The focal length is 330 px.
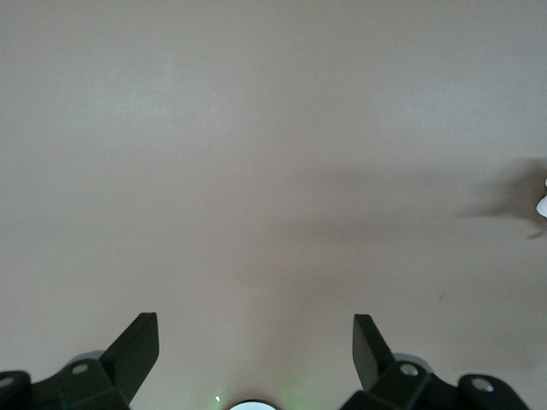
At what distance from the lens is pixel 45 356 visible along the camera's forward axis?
0.679 metres

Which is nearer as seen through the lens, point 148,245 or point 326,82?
point 326,82

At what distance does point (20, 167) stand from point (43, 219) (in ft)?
0.331

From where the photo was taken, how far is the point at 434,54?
1.892 ft

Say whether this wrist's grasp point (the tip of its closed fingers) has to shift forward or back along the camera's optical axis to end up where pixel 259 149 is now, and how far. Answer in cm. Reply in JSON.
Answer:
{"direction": "forward", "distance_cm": 43.8}

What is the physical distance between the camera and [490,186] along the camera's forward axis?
0.632 m

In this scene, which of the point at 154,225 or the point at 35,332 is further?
the point at 35,332

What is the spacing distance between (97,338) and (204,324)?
22.4 cm

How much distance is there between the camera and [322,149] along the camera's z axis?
0.607 metres

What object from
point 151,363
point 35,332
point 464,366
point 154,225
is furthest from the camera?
point 464,366

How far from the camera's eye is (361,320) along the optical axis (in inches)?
5.89

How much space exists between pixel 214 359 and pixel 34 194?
18.68 inches

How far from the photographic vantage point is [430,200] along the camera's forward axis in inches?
24.98

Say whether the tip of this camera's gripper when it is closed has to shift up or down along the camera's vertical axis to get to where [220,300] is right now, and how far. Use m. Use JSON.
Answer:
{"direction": "down", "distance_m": 0.122}

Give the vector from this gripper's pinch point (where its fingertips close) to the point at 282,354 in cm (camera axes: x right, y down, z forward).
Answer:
(2.4, 24.7, 53.3)

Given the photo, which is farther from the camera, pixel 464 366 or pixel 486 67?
pixel 464 366

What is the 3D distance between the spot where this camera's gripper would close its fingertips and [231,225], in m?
0.474

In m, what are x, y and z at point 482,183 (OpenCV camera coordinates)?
(0.396, -0.049, 0.631)

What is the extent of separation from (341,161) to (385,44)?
21.3 centimetres

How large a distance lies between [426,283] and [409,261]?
2.44 inches

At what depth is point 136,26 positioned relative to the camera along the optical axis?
0.550m

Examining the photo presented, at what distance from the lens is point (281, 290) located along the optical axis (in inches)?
26.17

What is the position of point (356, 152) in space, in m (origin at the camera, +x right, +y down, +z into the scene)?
(0.148, -0.104, 0.610)

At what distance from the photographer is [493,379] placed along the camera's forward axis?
0.099 m

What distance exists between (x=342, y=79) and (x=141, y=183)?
1.338ft

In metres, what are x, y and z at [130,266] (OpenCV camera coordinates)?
(-0.284, 0.114, 0.643)

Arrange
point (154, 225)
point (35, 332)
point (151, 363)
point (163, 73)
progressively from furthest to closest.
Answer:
point (35, 332) > point (154, 225) > point (163, 73) > point (151, 363)
